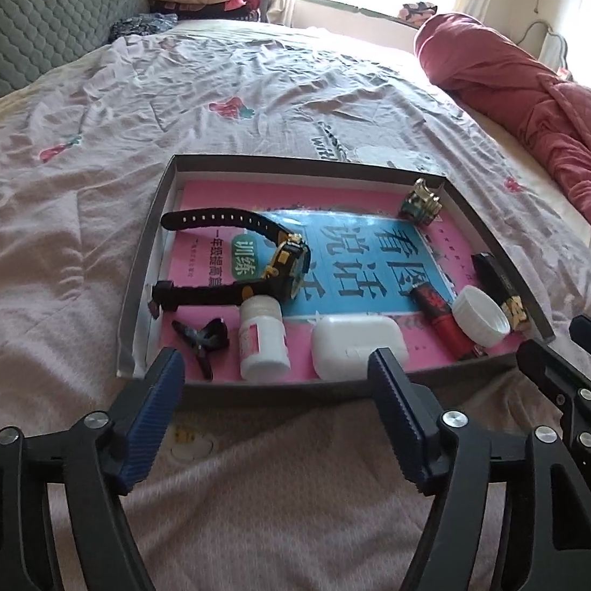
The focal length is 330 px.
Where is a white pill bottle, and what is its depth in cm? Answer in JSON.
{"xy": [262, 335], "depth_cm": 17.6}
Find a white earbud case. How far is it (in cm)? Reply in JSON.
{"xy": [359, 346], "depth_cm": 18.4}
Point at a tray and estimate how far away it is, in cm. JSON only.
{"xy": [134, 306], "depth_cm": 18.4}
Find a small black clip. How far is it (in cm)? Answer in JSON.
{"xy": [202, 335], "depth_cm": 18.5}
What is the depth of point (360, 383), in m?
0.162
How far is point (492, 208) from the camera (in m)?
0.383
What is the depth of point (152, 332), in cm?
19.4
